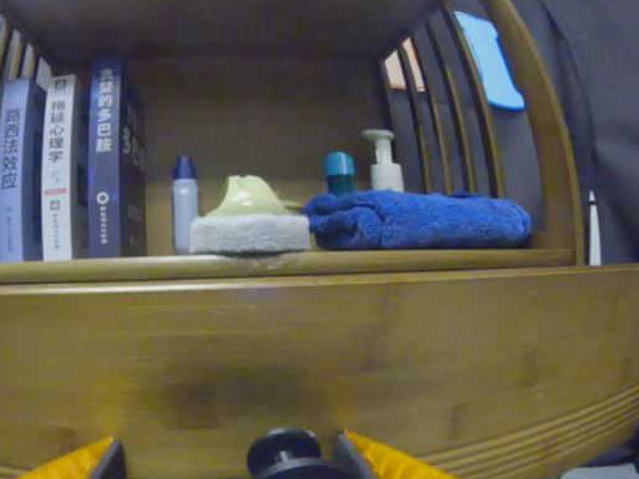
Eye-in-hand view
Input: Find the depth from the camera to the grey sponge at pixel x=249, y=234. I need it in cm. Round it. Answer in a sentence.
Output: Seen from the camera, the grey sponge at pixel x=249, y=234 lies at a depth of 23 cm.
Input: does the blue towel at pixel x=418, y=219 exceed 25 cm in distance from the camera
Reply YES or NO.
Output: YES
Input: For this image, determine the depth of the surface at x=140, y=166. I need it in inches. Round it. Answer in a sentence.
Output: The camera sees the surface at x=140, y=166 at a depth of 19 in.
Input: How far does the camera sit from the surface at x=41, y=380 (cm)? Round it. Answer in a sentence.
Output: Looking through the camera, the surface at x=41, y=380 is about 12 cm away.
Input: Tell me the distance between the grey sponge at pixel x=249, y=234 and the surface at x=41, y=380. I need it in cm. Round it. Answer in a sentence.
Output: The segment joining the grey sponge at pixel x=249, y=234 and the surface at x=41, y=380 has a length of 14 cm.
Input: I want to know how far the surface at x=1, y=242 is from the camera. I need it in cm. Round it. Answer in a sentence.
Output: The surface at x=1, y=242 appears at a camera distance of 34 cm.
